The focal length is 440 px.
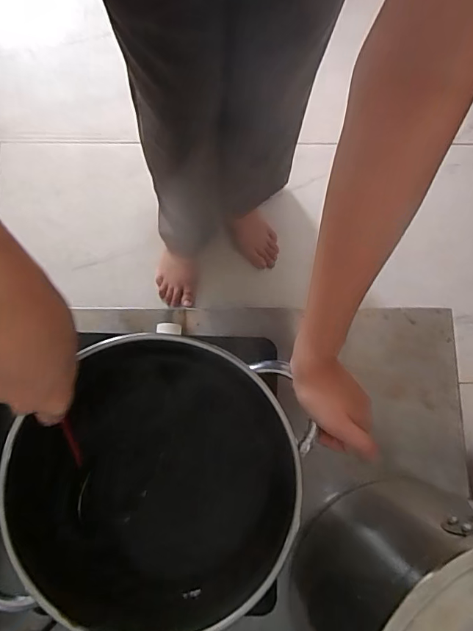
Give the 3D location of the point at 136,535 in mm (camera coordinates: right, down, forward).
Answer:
(-106, 235, 464)

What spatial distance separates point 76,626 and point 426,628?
28.3 cm

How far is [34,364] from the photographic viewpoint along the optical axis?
304mm

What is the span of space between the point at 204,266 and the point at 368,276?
69.4 cm

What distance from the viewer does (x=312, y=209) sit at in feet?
3.349

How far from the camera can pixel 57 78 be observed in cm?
112.9

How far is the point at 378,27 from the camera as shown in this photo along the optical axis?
255 mm

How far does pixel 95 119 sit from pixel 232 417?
38.40 inches

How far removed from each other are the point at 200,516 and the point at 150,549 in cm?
6.2

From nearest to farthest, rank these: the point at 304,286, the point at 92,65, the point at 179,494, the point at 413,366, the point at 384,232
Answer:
the point at 384,232 < the point at 179,494 < the point at 413,366 < the point at 304,286 < the point at 92,65

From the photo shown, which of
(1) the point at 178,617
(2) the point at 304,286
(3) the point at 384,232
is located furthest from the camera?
(2) the point at 304,286

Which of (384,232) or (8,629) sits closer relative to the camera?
(384,232)

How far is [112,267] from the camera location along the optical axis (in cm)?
100.0

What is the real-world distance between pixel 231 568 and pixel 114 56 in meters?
1.251

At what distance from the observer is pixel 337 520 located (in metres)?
0.543

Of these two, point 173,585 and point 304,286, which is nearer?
point 173,585

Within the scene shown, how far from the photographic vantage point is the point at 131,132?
1.176 meters

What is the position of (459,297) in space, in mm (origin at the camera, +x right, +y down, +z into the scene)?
(517, -42, 1032)

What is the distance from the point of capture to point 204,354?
0.551 metres

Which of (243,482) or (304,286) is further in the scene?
(304,286)

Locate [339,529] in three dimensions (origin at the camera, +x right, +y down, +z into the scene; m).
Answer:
(0.123, 0.255, 0.523)

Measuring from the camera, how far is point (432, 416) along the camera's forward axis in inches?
23.56

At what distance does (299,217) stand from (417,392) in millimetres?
546
